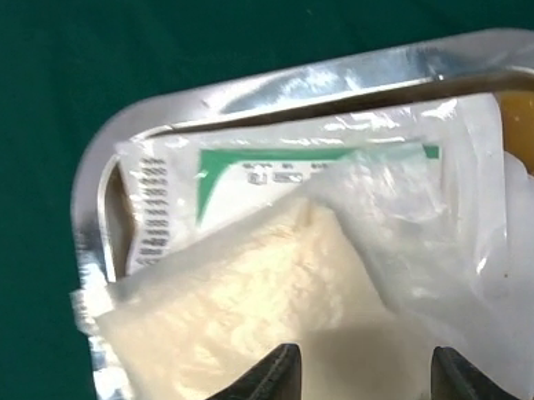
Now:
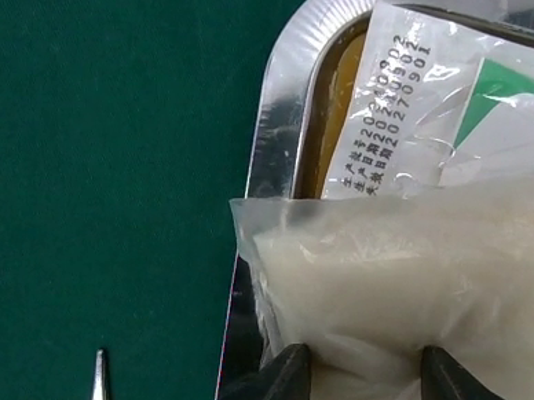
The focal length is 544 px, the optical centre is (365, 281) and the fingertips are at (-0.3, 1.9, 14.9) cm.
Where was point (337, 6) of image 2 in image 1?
[100, 155]
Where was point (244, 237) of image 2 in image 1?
[87, 319]
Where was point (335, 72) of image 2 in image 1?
[121, 199]
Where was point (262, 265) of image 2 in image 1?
[103, 336]
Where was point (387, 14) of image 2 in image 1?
[131, 147]
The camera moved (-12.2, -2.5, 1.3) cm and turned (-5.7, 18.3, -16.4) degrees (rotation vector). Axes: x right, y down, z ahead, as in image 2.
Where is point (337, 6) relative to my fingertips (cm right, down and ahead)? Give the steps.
In image 1: (100, 155)
Lens distortion: small
Without the rotation = (100, 155) rotated by (5.7, -18.3, 16.4) degrees = (-105, -63)
Shift in x = -105 - 337 = -442 px
Pixels from centre = -105 - 365 = -470 px
Depth = (focal length * move right - pixels from centre * move ahead) / shift = (544 * (-12.2) - (-470) * 1.3) / (-442) = (-6636.8 - (-611)) / (-442) = -6025.8 / (-442) = 13.6 cm
Right of the camera = (x - centre x) * depth / focal length = (337 - 365) * 13.6 / 544 = -0.7 cm
Down from the camera = (y - centre y) * depth / focal length = (6 - 281) * 13.6 / 544 = -6.9 cm
From the fingertips = (right, down, depth) - fingertips = (-0.7, -6.9, 13.6) - (-0.3, 1.9, 14.9) = (-0.4, -8.8, -1.3) cm
Would the fingertips close on that exact spot? no
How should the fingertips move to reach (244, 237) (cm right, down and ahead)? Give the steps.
In image 1: (87, 319)
Lens distortion: small
Without the rotation = (87, 319) rotated by (5.7, -18.3, 16.4) degrees = (-177, 136)
Shift in x = -177 - 244 = -421 px
Pixels from centre = -177 - 365 = -542 px
Depth = (focal length * move right - pixels from centre * move ahead) / shift = (544 * (-12.2) - (-542) * 1.3) / (-421) = (-6636.8 - (-704.6)) / (-421) = -5932.2 / (-421) = 14.1 cm
Right of the camera = (x - centre x) * depth / focal length = (244 - 365) * 14.1 / 544 = -3.1 cm
Down from the camera = (y - centre y) * depth / focal length = (237 - 281) * 14.1 / 544 = -1.1 cm
From the fingertips = (right, down, depth) - fingertips = (-3.1, -1.1, 14.1) - (-0.3, 1.9, 14.9) = (-2.8, -3.0, -0.8) cm
Would the fingertips close on that exact spot? no
